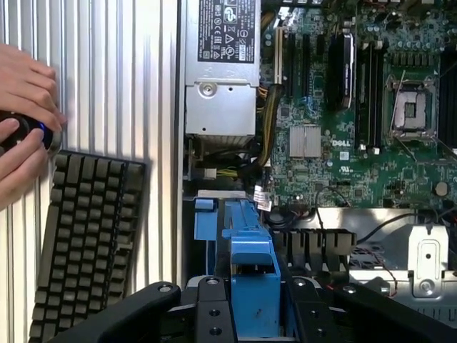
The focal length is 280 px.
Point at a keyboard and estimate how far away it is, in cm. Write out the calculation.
Position in the image: (90, 236)
Opposite edges: (43, 245), (131, 259)
Size in pixels = √((131 - 43)² + (259 - 245)²) = 89 px
True size ≈ 12.1 cm
Depth = focal length × true size / size in pixels = 280 × 12.1 / 89 = 38.1 cm
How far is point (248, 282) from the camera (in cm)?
11.2
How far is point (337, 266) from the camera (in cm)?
32.7
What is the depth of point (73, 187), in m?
0.388
